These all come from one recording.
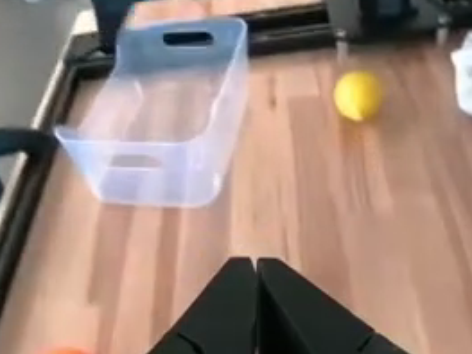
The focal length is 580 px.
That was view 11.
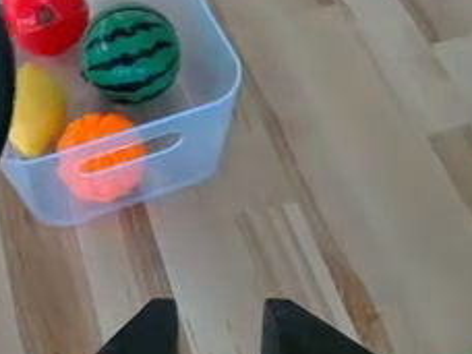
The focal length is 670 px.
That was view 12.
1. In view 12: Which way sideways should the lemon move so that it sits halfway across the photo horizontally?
Right
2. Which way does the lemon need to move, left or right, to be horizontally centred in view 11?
Left
